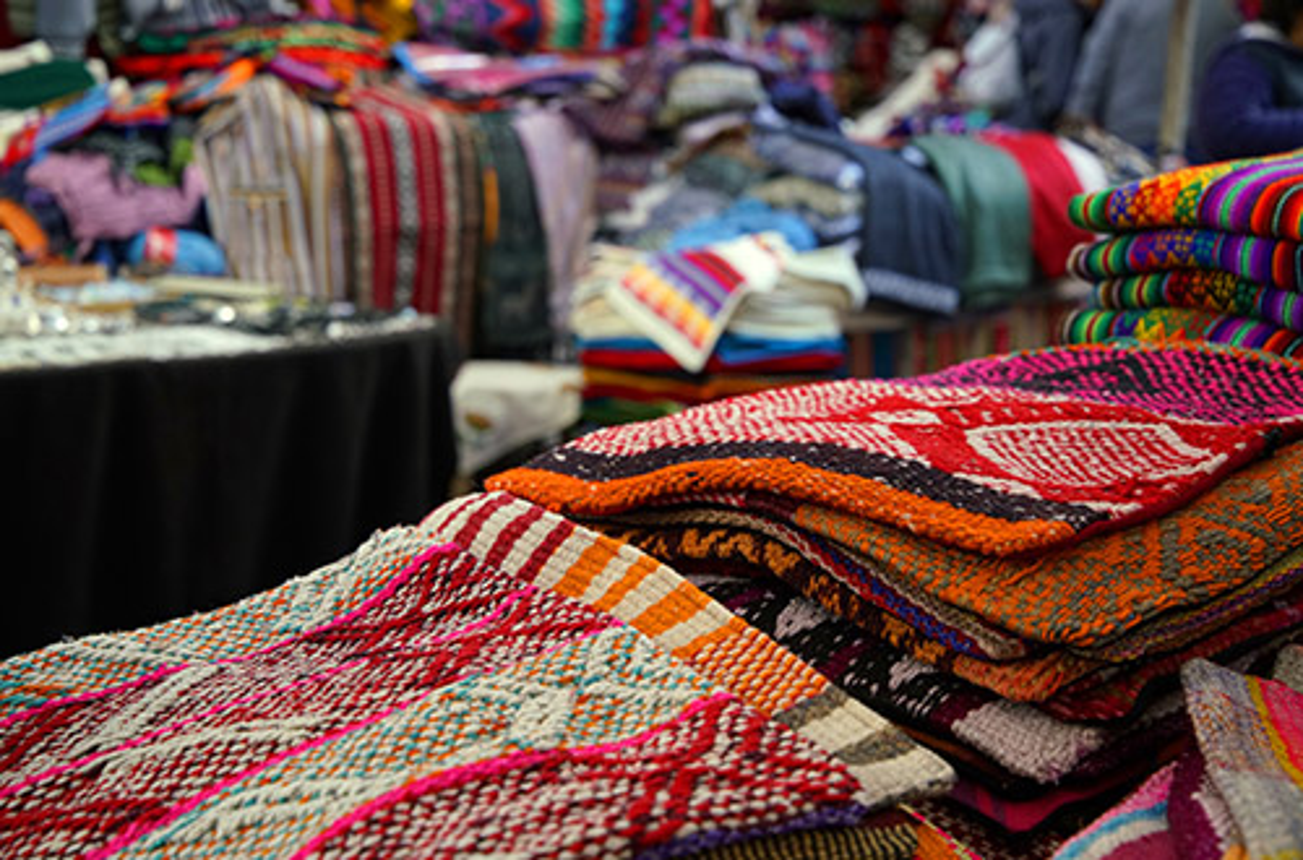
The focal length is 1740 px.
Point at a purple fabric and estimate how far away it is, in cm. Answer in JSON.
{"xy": [113, 196], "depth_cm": 289.6}
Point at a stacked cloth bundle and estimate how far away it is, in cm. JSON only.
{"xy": [707, 324], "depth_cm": 229.0}
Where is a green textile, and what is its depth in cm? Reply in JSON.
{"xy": [986, 215], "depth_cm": 288.7}
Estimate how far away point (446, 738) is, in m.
1.225
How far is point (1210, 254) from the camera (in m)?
1.465
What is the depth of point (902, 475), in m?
1.320
